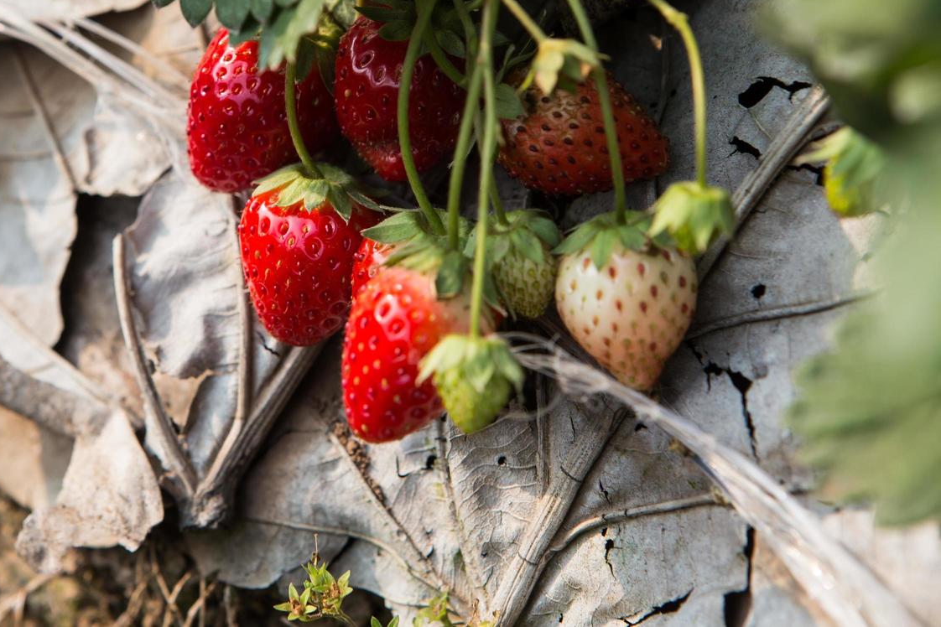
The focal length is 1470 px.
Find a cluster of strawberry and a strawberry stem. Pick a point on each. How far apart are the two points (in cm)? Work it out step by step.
Cluster of strawberry: pixel (410, 257), depth ≈ 27.0 cm
Strawberry stem: pixel (489, 79), depth ≈ 25.2 cm
Offset across the image ≈ 3.4 cm
Depth offset = 27.0 - 25.2 = 1.8 cm
Total distance = √(offset across the image² + depth offset²) = √(3.4² + 1.8²) = 3.8 cm
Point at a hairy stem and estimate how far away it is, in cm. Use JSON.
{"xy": [485, 159], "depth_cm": 25.2}
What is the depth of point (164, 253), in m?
0.343
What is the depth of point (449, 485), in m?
0.308
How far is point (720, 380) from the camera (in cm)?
27.2
